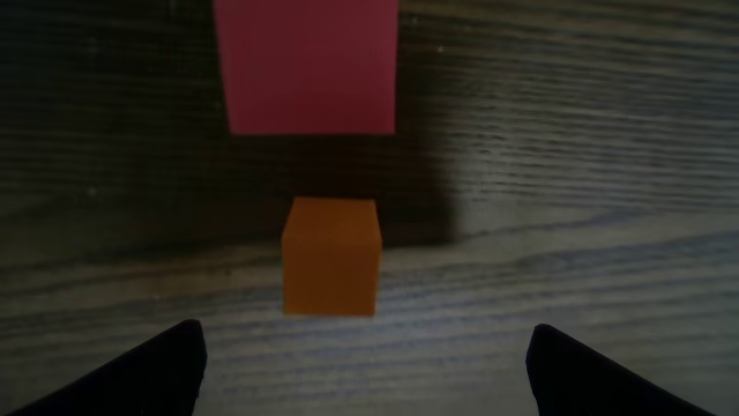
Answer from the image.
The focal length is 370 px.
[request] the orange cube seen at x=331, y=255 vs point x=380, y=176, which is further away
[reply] point x=380, y=176
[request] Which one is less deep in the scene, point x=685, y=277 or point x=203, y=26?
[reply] point x=203, y=26
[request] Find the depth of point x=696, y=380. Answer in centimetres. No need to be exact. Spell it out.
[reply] sixteen centimetres
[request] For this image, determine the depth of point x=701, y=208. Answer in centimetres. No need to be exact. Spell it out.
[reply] thirteen centimetres
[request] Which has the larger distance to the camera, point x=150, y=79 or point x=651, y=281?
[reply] point x=651, y=281
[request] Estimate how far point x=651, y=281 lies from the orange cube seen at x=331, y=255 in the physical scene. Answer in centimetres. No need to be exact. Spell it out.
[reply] twelve centimetres
